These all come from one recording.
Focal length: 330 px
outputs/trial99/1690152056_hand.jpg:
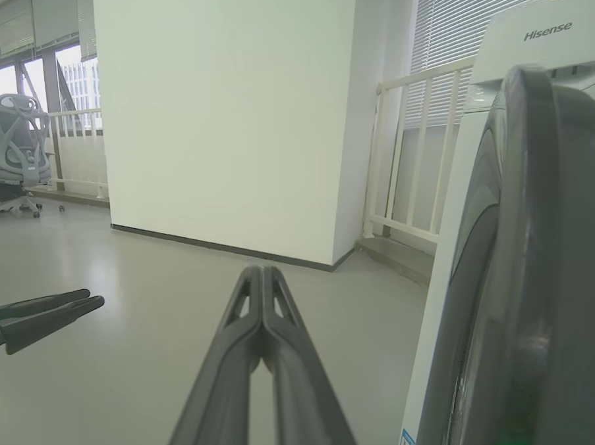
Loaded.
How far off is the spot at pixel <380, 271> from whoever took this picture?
approximately 2.08 metres
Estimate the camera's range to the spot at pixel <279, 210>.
approximately 1.98 metres
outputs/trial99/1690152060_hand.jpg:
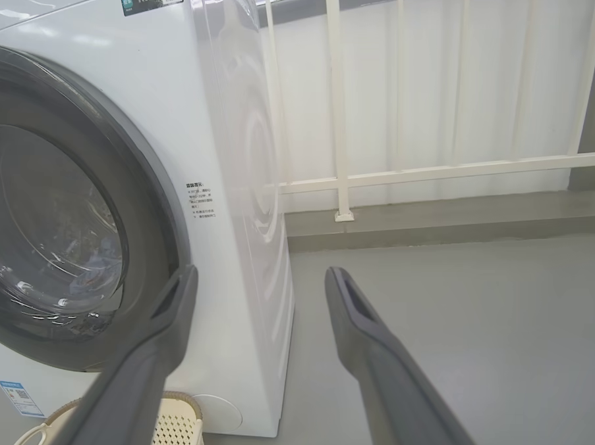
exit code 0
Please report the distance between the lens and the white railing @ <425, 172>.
approximately 1.28 metres
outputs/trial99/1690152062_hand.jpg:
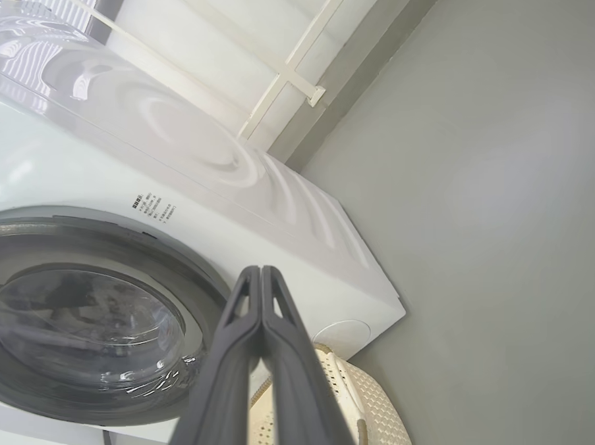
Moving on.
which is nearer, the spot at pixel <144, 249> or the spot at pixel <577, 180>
the spot at pixel <144, 249>
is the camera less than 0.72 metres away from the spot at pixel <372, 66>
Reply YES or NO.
NO
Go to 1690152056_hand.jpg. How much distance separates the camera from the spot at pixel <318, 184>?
approximately 1.86 metres
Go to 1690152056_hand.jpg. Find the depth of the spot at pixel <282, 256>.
approximately 2.05 metres
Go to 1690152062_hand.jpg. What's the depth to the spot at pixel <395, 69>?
approximately 1.10 metres
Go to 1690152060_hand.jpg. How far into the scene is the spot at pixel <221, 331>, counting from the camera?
approximately 0.46 metres
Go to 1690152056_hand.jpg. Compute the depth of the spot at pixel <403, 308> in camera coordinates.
approximately 1.56 metres
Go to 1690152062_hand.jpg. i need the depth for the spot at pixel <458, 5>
approximately 1.00 metres
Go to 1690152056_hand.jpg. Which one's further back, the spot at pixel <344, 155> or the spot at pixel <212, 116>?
the spot at pixel <212, 116>
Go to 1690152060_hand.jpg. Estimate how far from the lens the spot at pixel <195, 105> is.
approximately 0.35 metres
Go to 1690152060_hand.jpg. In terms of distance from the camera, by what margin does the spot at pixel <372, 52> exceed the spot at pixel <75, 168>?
approximately 0.79 metres
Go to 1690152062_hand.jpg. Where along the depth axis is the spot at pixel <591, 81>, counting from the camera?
approximately 0.58 metres
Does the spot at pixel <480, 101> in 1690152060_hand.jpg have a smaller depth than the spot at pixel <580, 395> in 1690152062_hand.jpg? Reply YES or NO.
NO
